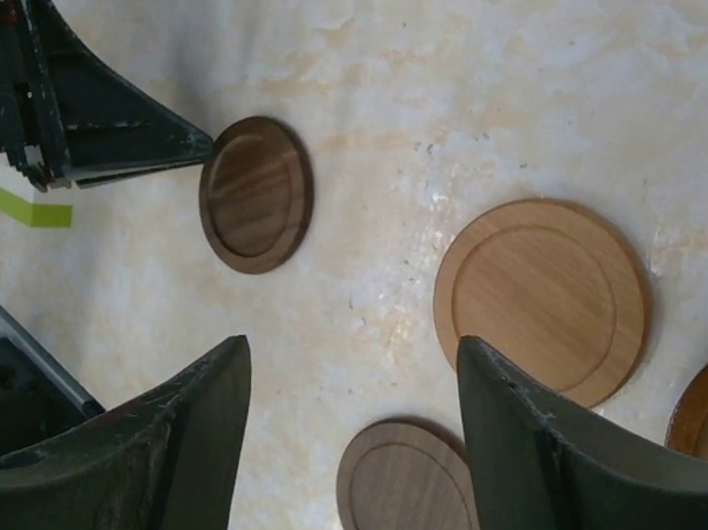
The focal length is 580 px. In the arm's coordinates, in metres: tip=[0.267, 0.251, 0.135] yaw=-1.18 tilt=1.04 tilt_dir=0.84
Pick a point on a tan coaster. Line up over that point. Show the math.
Tan coaster: at (540, 281)
Going straight down, the gripper lands at: (519, 322)
Offset right in the picture ≈ 0.009 m
Offset up in the picture ≈ 0.018 m
Picture right, in the arm's axes = (cos(yaw), sin(yaw)) = (cos(-1.18), sin(-1.18)) = (0.381, -0.925)
Picture up, in the arm's axes = (-sin(yaw), cos(yaw)) = (0.925, 0.381)
Move = offset right × picture right + offset up × picture up = 0.009 × (0.381, -0.925) + 0.018 × (0.925, 0.381) = (0.020, -0.001) m
New position = tip + move = (0.267, 0.251) + (0.020, -0.001) = (0.287, 0.250) m
Length of the move = √(0.020² + (-0.001)²) = 0.02002 m
Lined up to begin with (within 0.02 m)? 0.02002 ≥ 0.02, so no
